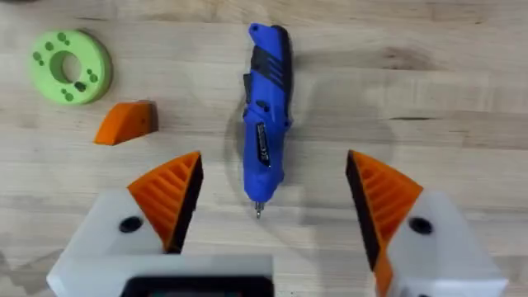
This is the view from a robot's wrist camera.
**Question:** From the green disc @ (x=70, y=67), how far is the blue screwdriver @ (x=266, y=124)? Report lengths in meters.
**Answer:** roughly 0.253 m

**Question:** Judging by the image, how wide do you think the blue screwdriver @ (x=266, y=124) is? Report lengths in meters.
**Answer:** About 0.053 m across.

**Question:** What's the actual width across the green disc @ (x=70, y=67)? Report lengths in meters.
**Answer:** Something like 0.093 m.

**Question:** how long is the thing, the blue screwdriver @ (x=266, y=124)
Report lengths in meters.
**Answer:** Best guess, 0.199 m.

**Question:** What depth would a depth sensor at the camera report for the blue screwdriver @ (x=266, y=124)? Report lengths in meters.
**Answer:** About 0.335 m.

